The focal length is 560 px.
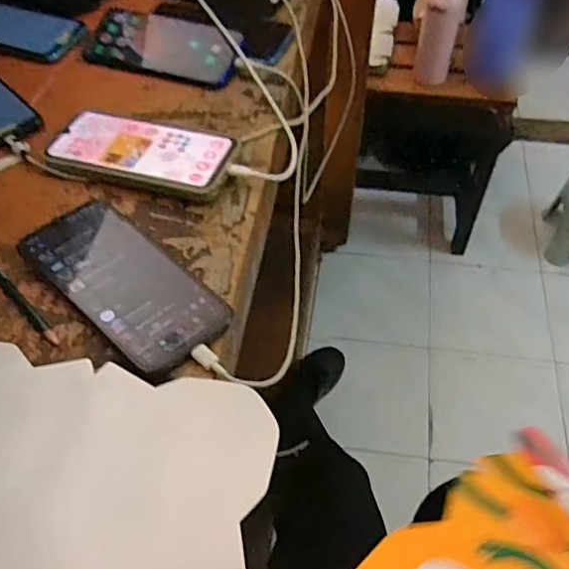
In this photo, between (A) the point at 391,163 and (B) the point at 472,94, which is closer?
(B) the point at 472,94

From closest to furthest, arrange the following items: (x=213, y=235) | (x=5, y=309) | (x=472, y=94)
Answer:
1. (x=5, y=309)
2. (x=213, y=235)
3. (x=472, y=94)

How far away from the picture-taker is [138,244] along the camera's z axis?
1.459 ft

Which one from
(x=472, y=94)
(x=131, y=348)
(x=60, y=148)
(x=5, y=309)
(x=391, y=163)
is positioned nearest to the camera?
(x=131, y=348)

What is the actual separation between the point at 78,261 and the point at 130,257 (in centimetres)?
3.8

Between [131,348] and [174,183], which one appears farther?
[174,183]

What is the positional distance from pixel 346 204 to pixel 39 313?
1096mm

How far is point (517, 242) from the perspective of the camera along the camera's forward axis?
5.466 feet

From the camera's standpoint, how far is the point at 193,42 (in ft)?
2.071

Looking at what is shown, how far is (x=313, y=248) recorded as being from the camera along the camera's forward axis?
144.1 centimetres

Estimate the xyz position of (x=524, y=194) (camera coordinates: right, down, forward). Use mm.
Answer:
(739, -267, 1770)

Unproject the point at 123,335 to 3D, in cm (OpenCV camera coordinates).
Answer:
(-10.9, 3.6, 38.0)

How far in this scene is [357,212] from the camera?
5.271 feet

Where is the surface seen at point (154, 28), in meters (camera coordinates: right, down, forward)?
(-0.137, -0.264, 0.645)

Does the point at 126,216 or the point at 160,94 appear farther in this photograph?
the point at 160,94

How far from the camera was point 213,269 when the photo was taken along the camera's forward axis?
1.431 feet

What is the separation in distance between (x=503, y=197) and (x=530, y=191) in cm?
11.0

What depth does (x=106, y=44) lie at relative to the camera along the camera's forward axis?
64.4 cm

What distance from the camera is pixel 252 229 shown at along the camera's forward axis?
0.474m

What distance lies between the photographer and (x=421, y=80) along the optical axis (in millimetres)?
1330

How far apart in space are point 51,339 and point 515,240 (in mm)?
1540

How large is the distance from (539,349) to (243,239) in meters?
1.156

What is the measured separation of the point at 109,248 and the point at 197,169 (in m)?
0.106
